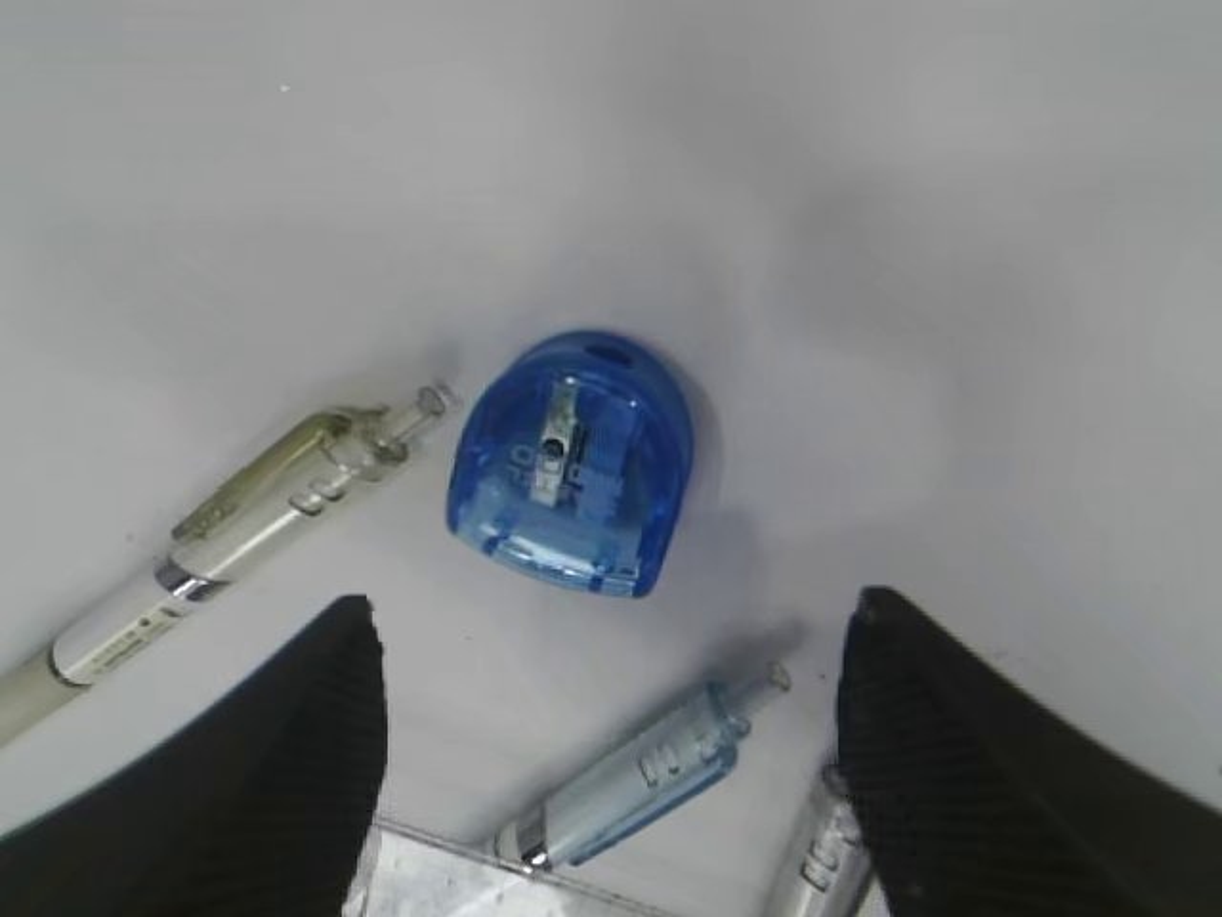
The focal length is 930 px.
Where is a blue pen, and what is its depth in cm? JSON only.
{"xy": [638, 772], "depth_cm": 16.9}
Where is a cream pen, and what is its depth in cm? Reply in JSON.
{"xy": [231, 554], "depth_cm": 16.9}
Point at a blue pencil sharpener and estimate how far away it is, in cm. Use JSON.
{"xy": [569, 467], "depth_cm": 14.8}
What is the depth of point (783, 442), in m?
0.15
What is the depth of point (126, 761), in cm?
20.1
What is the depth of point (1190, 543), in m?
0.15
